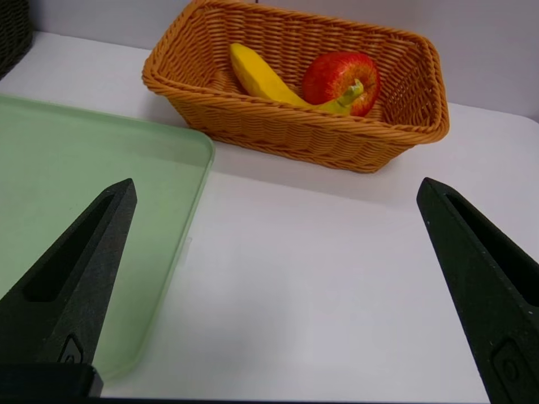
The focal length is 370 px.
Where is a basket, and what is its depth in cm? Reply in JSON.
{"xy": [297, 130], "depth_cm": 35.9}
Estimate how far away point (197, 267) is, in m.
0.33
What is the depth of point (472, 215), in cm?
9.6
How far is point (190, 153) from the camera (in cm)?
41.0
